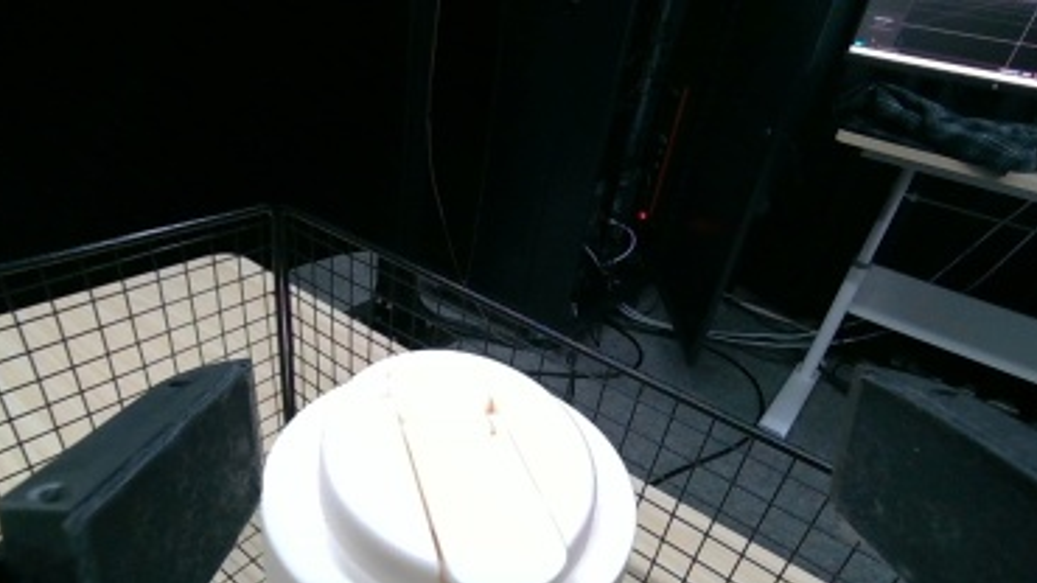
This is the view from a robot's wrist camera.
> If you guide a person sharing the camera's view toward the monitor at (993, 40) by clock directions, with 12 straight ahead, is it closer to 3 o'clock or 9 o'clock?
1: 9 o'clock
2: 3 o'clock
2
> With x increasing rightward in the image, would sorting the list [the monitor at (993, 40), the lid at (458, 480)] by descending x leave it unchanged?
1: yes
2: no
1
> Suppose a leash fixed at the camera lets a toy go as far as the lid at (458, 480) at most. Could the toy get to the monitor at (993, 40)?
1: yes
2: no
2
